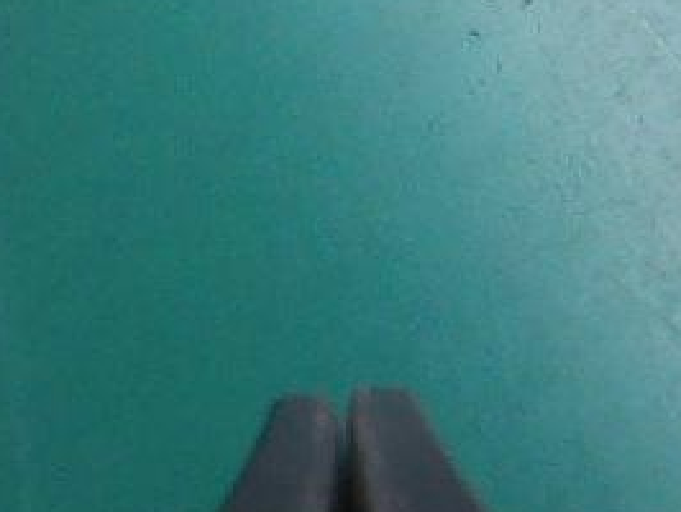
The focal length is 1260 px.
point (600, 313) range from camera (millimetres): 320
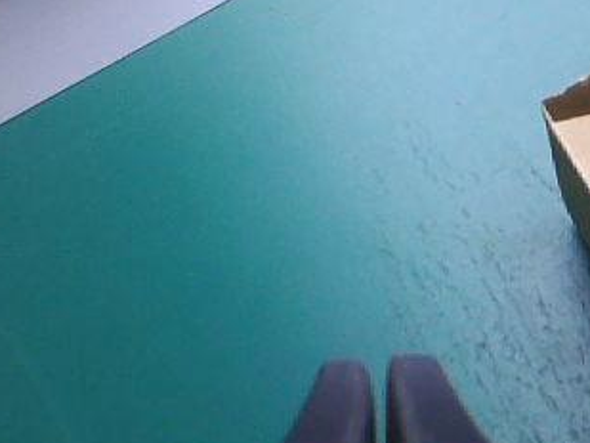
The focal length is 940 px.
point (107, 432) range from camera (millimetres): 577
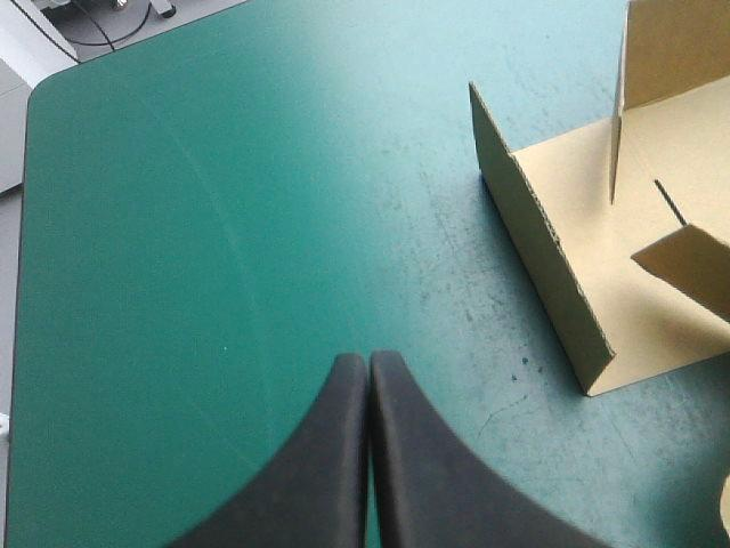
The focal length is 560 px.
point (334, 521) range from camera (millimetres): 62
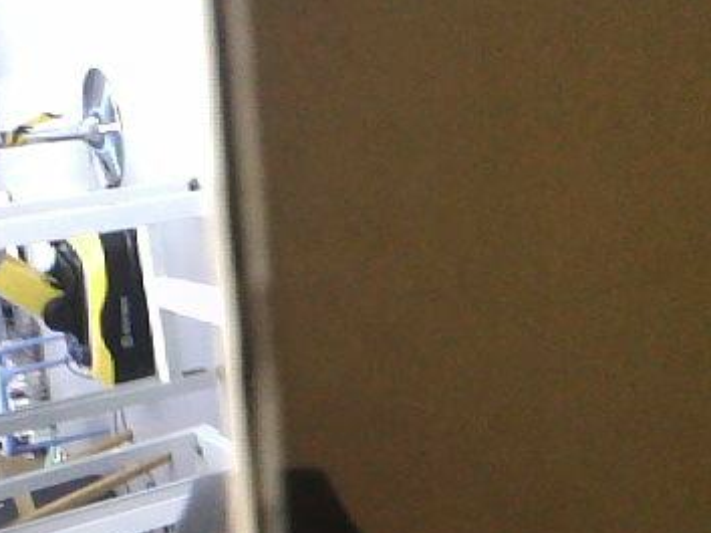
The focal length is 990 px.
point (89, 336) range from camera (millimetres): 3310
